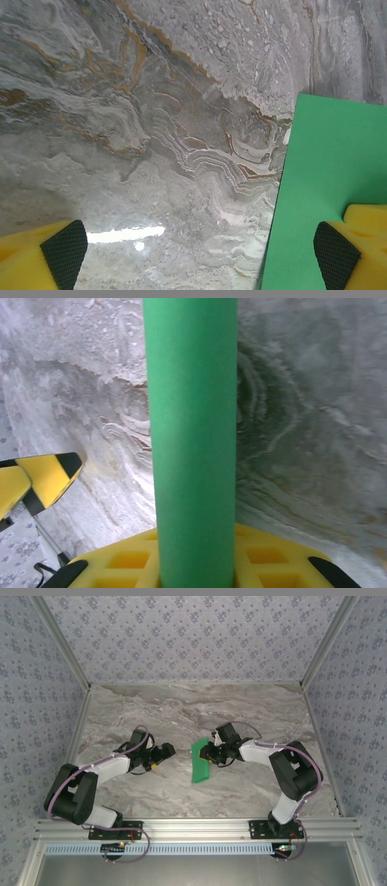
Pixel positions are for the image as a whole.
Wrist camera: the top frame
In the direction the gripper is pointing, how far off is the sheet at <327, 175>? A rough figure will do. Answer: 9 centimetres or so.
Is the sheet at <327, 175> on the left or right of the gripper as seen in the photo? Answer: Confirmed: right.
